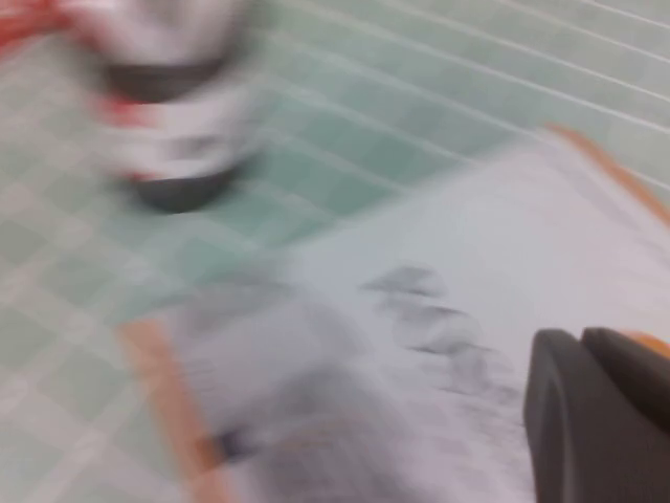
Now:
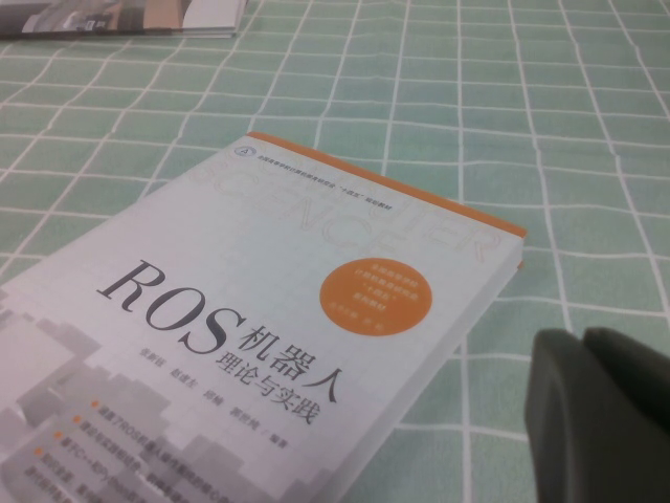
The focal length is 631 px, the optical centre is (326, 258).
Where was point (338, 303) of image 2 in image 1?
hidden
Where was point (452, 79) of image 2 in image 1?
out of view
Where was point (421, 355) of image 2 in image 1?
hidden
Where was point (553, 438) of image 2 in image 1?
on the gripper
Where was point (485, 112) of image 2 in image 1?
out of view
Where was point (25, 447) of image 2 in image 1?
[261, 448]
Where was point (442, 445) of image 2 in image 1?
out of view
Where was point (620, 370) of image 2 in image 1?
on the gripper
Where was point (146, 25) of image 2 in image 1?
out of view
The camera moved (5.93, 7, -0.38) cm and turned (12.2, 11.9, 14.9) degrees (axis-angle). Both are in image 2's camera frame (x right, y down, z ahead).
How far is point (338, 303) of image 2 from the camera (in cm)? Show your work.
Same point in image 1: hidden, so can't triangulate
Depth by eye ~ 28.0 cm
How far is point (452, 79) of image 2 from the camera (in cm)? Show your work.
Same point in image 1: out of view, so can't triangulate
Depth by eye ~ 47.6 cm
